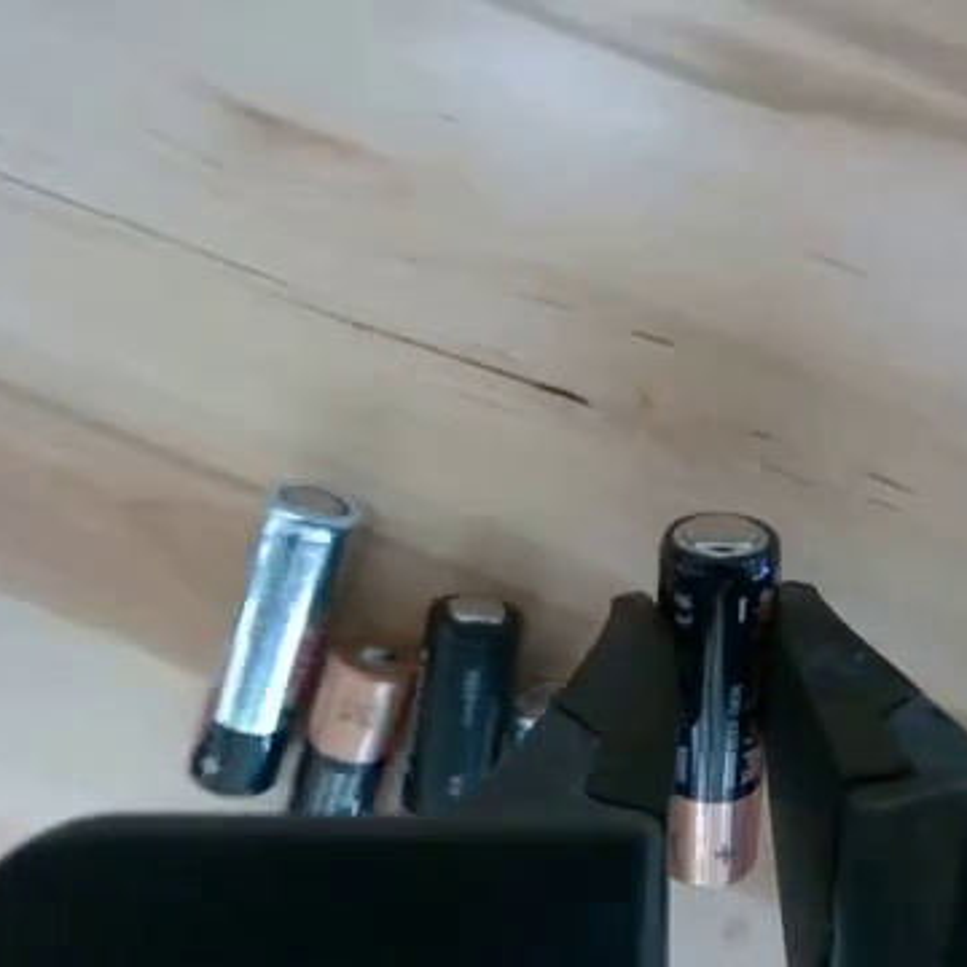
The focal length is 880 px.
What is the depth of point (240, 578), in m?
0.139
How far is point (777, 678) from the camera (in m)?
0.082
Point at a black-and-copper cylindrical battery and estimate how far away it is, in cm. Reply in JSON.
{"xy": [715, 546], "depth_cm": 9.6}
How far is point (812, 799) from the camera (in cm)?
7.3
